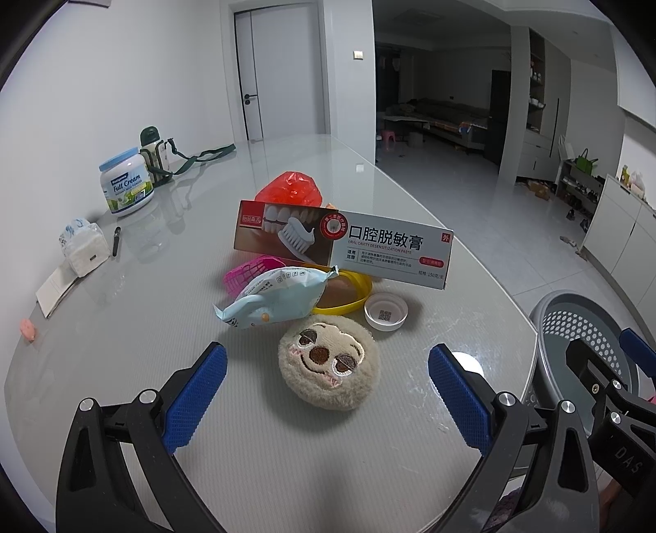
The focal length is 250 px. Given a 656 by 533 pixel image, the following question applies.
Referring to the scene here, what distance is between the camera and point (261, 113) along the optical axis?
2.053 m

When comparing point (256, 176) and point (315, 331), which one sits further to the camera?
point (256, 176)

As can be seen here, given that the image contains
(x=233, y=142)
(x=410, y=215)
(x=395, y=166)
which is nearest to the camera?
(x=410, y=215)

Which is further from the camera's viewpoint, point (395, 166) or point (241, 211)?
point (395, 166)

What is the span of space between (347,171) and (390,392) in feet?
1.648

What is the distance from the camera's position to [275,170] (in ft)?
1.926

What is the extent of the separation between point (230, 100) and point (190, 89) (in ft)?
1.976

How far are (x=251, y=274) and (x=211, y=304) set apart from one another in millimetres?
67

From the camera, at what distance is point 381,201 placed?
422 millimetres

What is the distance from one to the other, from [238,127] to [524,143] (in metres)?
3.432

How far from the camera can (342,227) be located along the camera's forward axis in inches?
8.63

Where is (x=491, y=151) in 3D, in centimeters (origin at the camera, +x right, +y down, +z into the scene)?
(276.6, -209.6, 322.5)

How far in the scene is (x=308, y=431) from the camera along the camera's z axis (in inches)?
6.15

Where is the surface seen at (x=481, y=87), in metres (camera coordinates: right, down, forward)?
(2.904, -3.538, 3.092)

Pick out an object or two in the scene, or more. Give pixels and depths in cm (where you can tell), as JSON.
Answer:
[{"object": "grey table", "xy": [123, 328], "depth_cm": 22.6}, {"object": "white cap", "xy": [386, 313], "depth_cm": 23.0}, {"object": "light blue wet-wipe packet", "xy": [275, 301], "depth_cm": 18.4}, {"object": "toothpaste box", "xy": [344, 246], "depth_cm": 22.1}, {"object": "card", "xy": [55, 287]}, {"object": "tissue pack", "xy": [84, 248]}]

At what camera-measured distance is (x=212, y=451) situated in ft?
0.457

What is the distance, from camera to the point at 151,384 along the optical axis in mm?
178

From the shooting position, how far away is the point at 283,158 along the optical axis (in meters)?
0.687
